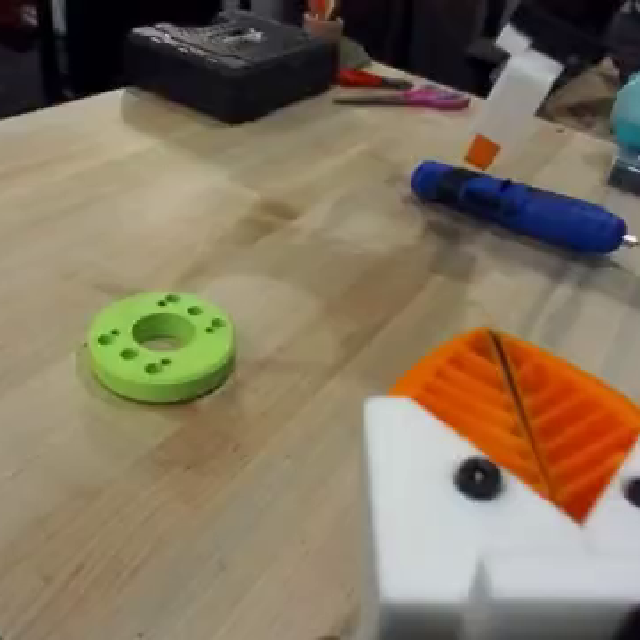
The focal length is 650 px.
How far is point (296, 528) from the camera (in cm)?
32.7
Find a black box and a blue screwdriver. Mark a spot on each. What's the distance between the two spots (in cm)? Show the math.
Black box: at (235, 68), depth ~ 69.3 cm
Blue screwdriver: at (571, 223), depth ~ 59.2 cm
Gap across the image ~ 37.0 cm
Depth gap = 69.3 - 59.2 = 10.1 cm
Distance = sqrt(gap across the image**2 + depth gap**2) = sqrt(37.0**2 + 10.1**2) = 38.4 cm
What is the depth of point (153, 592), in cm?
28.8
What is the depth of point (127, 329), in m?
0.394
